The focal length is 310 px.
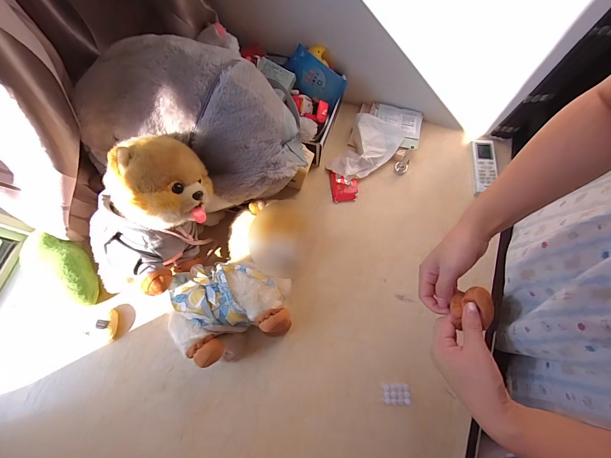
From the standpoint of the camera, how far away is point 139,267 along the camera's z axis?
1.524 feet

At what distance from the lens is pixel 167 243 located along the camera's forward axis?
47.7 centimetres

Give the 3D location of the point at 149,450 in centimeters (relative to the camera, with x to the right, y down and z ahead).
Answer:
(-26.0, 37.1, 51.8)

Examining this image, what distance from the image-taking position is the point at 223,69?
17.24 inches

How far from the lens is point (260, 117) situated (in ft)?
1.50

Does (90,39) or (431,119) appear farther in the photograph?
(431,119)

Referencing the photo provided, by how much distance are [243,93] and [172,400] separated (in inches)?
20.43

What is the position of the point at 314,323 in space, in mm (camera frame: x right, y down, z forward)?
(18, 178, 582)

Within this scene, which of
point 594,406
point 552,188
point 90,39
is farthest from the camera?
point 90,39

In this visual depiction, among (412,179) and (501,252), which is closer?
(501,252)

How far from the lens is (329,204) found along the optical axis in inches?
25.37

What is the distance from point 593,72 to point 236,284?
0.65 metres

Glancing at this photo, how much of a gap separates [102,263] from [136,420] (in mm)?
275

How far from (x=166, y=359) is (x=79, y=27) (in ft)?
1.87

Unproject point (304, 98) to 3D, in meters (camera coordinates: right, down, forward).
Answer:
(-0.001, -0.256, 0.608)

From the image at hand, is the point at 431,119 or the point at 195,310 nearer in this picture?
the point at 195,310

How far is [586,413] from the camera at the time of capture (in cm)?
45.3

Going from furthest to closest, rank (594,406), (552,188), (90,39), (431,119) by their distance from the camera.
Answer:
(431,119) > (90,39) > (594,406) > (552,188)

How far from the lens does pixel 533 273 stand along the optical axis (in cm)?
51.0

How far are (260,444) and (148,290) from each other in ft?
1.03

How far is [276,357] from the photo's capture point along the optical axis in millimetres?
560

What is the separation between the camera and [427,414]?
0.52 m

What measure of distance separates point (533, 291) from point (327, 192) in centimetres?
41.1
